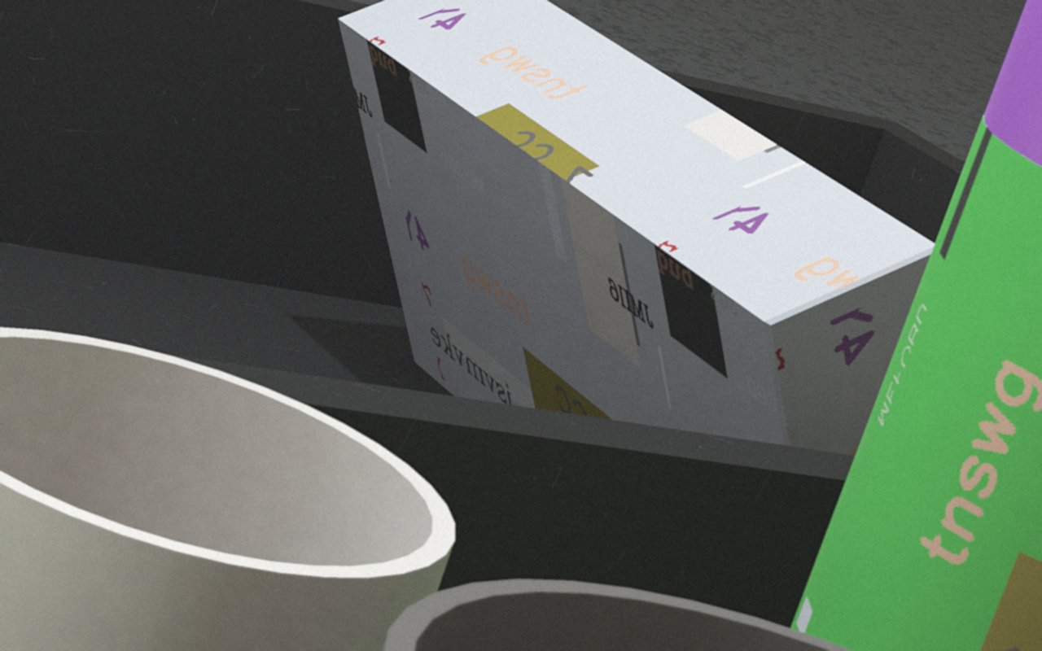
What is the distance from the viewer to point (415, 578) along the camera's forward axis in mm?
408

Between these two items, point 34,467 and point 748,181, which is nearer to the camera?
point 34,467

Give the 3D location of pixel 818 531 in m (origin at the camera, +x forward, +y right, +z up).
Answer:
(0.548, 0.049, -0.034)

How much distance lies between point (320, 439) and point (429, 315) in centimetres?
32.5

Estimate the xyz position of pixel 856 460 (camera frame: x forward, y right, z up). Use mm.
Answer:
(466, 47, -19)

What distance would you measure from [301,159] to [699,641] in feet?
1.484

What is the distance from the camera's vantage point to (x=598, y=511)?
52.4 cm

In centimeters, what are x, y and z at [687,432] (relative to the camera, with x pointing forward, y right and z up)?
(54.3, 2.7, -1.8)

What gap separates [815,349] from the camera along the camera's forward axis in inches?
24.19

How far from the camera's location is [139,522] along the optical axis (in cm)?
46.0

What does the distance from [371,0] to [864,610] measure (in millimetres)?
836

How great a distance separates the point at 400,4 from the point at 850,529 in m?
0.321

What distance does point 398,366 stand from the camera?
791 mm

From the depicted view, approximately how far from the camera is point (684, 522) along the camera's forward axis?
0.534m

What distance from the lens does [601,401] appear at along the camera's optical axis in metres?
0.697

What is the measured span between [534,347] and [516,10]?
77 millimetres

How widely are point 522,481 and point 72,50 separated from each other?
290 millimetres

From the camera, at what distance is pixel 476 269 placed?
2.412 ft

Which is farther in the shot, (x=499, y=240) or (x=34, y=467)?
(x=499, y=240)

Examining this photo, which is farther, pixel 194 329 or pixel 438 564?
pixel 194 329

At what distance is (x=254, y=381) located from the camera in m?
0.492

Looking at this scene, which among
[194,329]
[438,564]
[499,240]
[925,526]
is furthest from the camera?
[194,329]

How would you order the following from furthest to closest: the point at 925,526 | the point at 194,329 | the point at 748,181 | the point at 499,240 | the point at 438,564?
the point at 194,329 > the point at 499,240 > the point at 748,181 > the point at 925,526 > the point at 438,564
